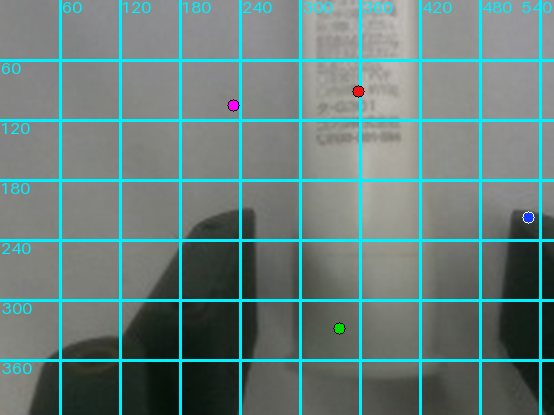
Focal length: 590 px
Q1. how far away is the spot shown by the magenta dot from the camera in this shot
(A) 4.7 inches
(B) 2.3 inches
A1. (A) 4.7 inches

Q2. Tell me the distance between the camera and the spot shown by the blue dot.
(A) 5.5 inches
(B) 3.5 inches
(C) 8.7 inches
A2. (B) 3.5 inches

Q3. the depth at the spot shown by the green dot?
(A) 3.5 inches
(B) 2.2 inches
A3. (A) 3.5 inches

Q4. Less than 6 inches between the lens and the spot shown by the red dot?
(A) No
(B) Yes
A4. (B) Yes

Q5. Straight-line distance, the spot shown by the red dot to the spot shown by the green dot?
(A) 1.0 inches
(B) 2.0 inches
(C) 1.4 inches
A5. (C) 1.4 inches

